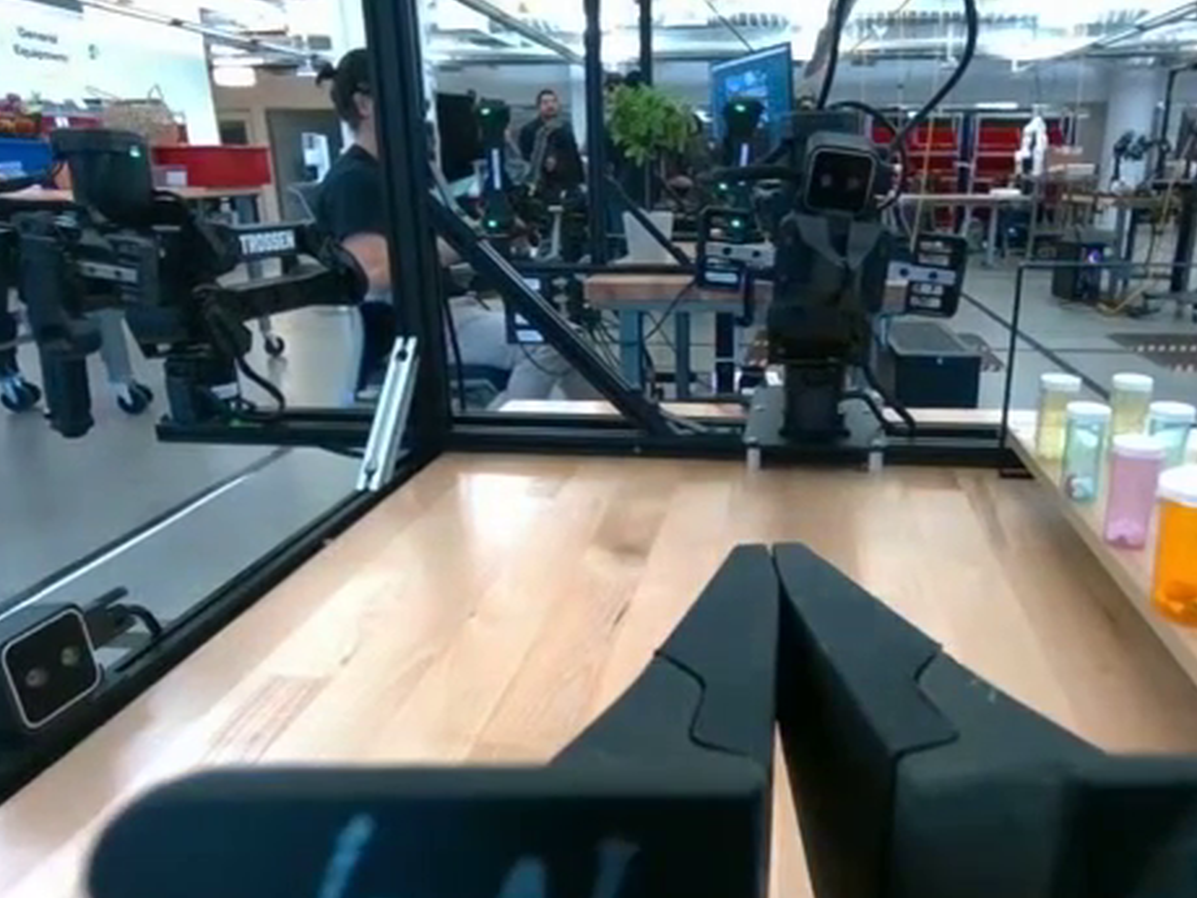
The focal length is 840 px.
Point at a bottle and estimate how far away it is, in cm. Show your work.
Location: (1086, 415)
Edge pixels: (1080, 501), (1090, 405)
Apparent size = sqrt((1090 - 1080)**2 + (501 - 405)**2) = 97 px
Real size ~ 6.4 cm
Distance from the camera = focal length * real size / apparent size = 840 * 6.4 / 97 = 55.4 cm
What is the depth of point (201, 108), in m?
4.363
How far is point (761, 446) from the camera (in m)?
0.756
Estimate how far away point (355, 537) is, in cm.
62.1
